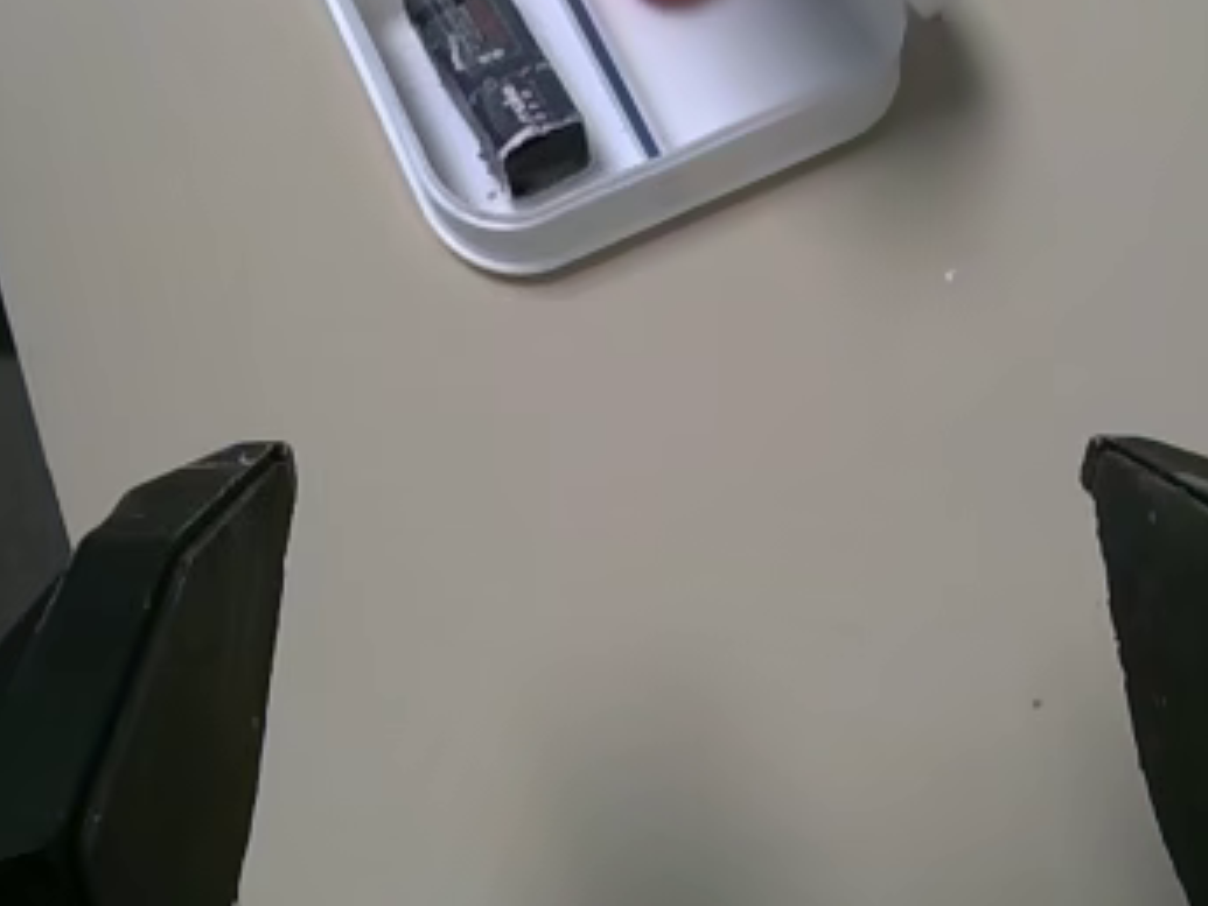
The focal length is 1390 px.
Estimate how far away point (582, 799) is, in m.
0.201
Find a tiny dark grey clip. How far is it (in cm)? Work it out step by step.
Pixel: (491, 68)
Edges: (450, 93), (541, 47)
Span in the image = √((541 − 450)² + (93 − 47)²) = 102 px
Real span ≈ 1.7 cm
Depth = focal length × real span / span in the image = 1390 × 1.7 / 102 = 23.2 cm
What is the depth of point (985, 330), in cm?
22.1
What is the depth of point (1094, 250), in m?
0.224
